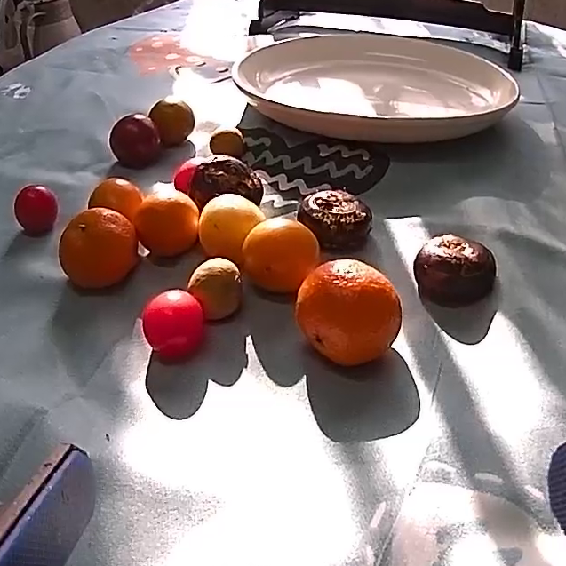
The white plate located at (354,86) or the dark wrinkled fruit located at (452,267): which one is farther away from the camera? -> the white plate
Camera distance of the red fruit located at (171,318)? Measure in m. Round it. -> 0.23 meters
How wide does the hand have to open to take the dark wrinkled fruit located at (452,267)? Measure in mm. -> 43 millimeters
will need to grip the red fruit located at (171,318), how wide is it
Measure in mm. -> 29 millimeters
